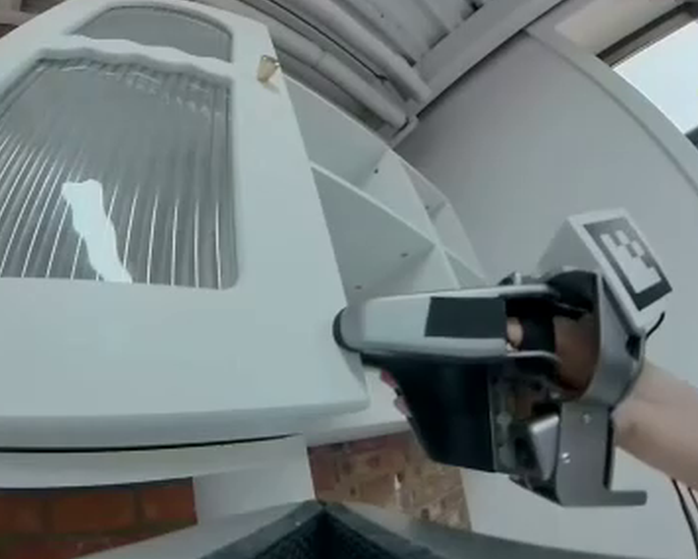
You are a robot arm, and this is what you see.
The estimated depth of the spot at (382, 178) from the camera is 765 millimetres.
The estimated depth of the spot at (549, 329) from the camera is 137 millimetres.
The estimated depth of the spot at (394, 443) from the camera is 651 millimetres.
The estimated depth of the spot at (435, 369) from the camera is 162 millimetres.
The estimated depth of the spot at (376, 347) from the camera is 134 millimetres.
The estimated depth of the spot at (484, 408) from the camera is 156 millimetres.
